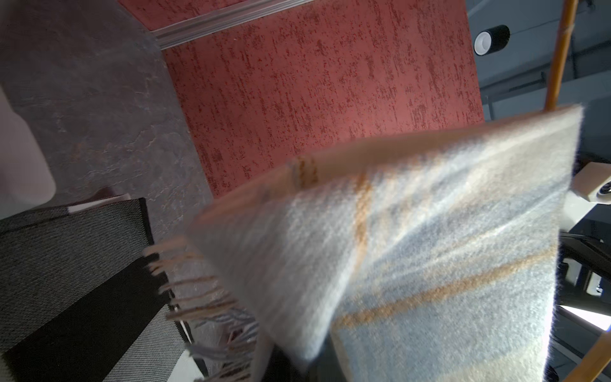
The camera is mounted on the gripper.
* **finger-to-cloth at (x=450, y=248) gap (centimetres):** 6.7
